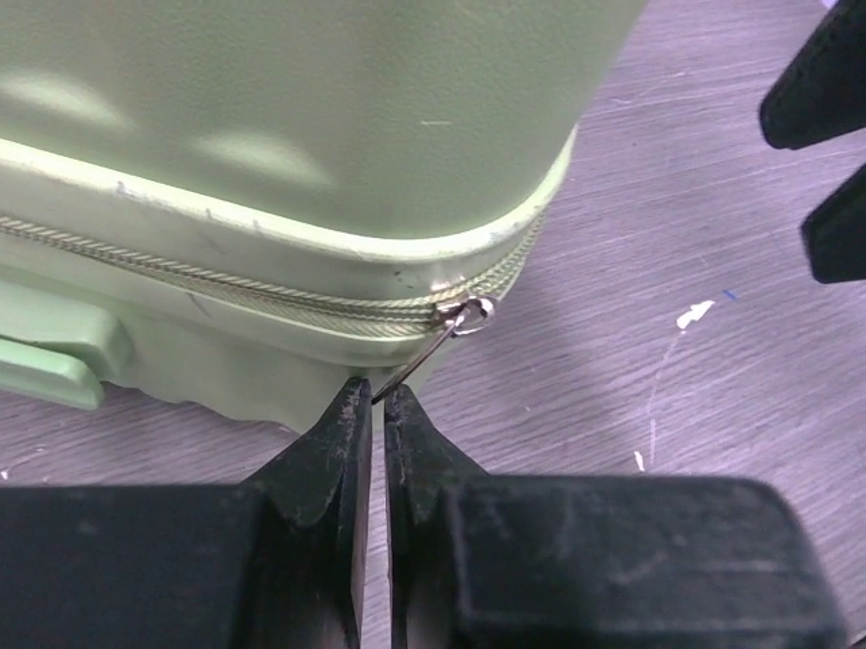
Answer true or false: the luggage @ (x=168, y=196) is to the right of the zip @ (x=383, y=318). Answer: false
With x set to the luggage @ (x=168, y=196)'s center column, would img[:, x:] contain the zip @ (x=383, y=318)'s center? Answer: yes
